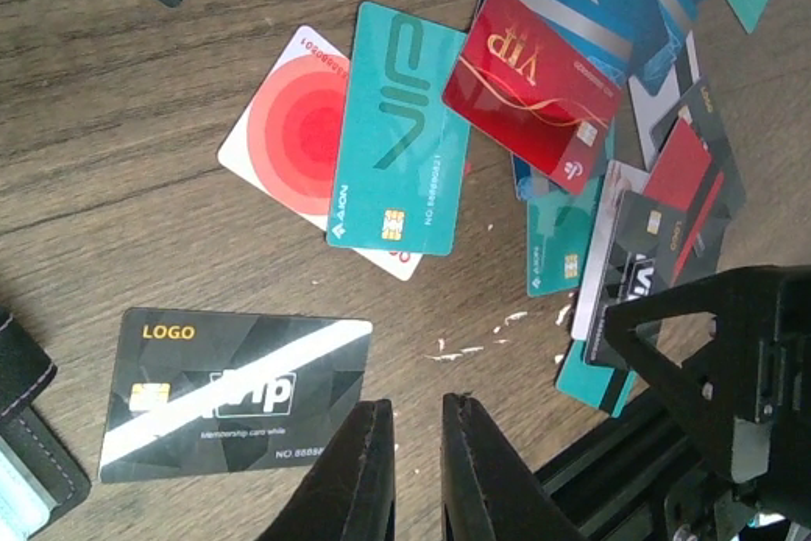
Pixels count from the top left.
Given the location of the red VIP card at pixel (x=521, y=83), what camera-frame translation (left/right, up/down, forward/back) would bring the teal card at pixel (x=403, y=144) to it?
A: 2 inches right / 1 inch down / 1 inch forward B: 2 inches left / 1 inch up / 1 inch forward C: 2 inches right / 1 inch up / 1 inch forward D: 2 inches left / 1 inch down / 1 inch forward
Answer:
C: 2 inches right / 1 inch up / 1 inch forward
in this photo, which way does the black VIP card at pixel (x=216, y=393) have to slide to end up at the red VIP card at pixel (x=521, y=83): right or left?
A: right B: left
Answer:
A: right
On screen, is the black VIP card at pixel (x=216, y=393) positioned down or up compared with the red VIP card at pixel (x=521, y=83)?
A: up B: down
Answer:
B: down
